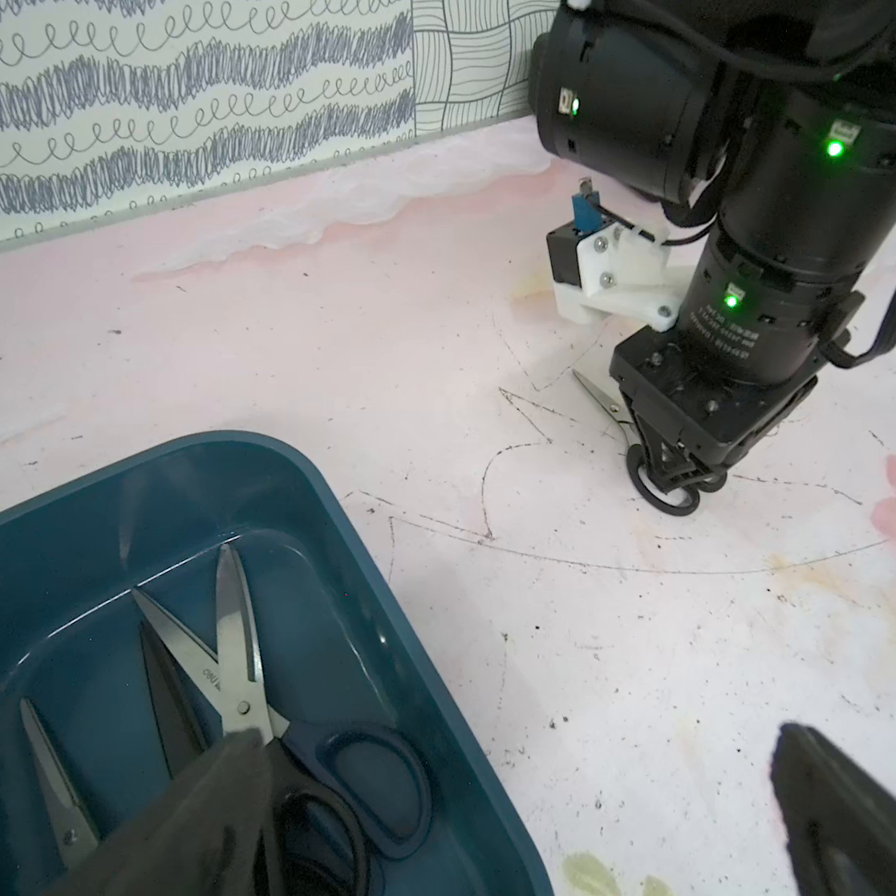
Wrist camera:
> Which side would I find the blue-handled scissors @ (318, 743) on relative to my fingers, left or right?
left
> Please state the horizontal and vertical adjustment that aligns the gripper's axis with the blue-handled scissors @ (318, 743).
left 83 millimetres / down 111 millimetres
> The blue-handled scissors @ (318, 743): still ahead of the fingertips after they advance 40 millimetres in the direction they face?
yep
